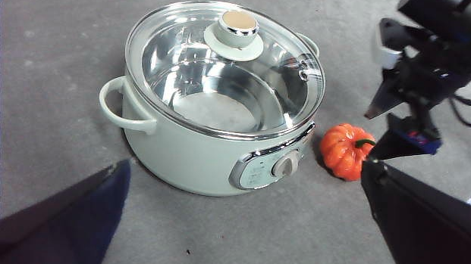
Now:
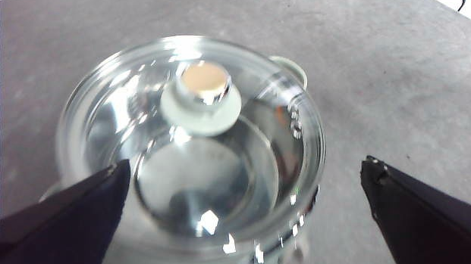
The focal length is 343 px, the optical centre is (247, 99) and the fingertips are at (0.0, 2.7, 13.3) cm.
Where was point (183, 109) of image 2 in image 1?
[220, 41]
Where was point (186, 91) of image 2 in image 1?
[225, 26]
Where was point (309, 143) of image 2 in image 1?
[311, 89]
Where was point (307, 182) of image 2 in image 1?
[304, 114]
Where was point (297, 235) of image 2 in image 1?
[289, 150]
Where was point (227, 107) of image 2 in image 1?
[251, 45]
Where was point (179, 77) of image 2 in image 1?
[222, 17]
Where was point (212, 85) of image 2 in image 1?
[243, 26]
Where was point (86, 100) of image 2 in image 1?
[152, 26]
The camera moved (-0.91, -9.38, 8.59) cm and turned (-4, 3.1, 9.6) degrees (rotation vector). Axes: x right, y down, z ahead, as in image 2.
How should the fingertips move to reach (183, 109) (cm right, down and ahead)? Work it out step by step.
Match in image 1: (220, 41)
Lens distortion: small
With the camera's turn undone = (220, 41) rotated by (4, -3.1, -9.6) degrees = (189, 23)
Parallax in y = 23 - 109 = -86 px
Pixels from centre = 23 - 99 = -76 px
Depth = (focal length · move down - pixels from centre · move ahead) / parallax = (343 · (-9.38) - (-76) · 8.59) / (-86) = (-3217.34 - (-652.84)) / (-86) = -2564.5 / (-86) = 29.8 cm
Right of the camera = (x - centre x) · depth / focal length = (183 - 247) · 29.8 / 343 = -5.6 cm
Down from the camera = (y - centre y) · depth / focal length = (109 - 99) · 29.8 / 343 = 0.9 cm
From the fingertips = (right, down, depth) - fingertips = (-5.6, 0.9, 29.8) - (0.0, 2.7, 13.3) = (-5.6, -1.8, 16.5) cm
Would the fingertips close on that exact spot? no
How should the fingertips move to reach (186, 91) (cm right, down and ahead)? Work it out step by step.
Match in image 1: (225, 26)
Lens distortion: small
With the camera's turn undone = (225, 26) rotated by (4, -3.1, -9.6) degrees = (192, 7)
Parallax in y = 7 - 91 = -84 px
Pixels from centre = 7 - 99 = -92 px
Depth = (focal length · move down - pixels from centre · move ahead) / parallax = (343 · (-9.38) - (-92) · 8.59) / (-84) = (-3217.34 - (-790.28)) / (-84) = -2427.06 / (-84) = 28.9 cm
Right of the camera = (x - centre x) · depth / focal length = (186 - 247) · 28.9 / 343 = -5.1 cm
Down from the camera = (y - centre y) · depth / focal length = (91 - 99) · 28.9 / 343 = -0.7 cm
From the fingertips = (right, down, depth) - fingertips = (-5.1, -0.7, 28.9) - (0.0, 2.7, 13.3) = (-5.1, -3.4, 15.6) cm
Would the fingertips close on that exact spot? no
